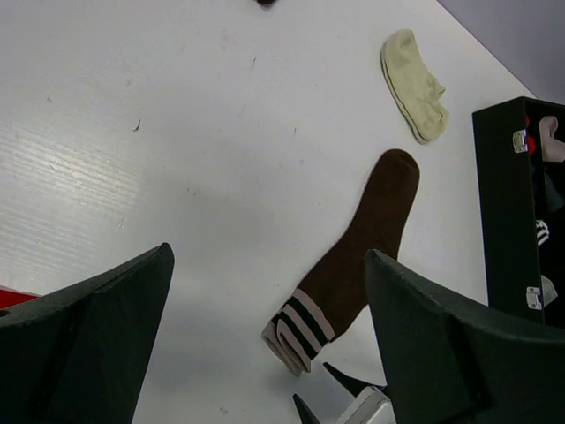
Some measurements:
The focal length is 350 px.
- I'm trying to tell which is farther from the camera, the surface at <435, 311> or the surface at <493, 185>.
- the surface at <493, 185>
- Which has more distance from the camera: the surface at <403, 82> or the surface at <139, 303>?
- the surface at <403, 82>
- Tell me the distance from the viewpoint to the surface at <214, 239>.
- around 34.1 cm
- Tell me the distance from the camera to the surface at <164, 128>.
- around 32.4 cm
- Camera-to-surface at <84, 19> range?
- around 29.7 cm
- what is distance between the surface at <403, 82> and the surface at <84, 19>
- around 37.5 cm
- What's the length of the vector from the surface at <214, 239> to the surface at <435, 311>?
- around 27.9 cm
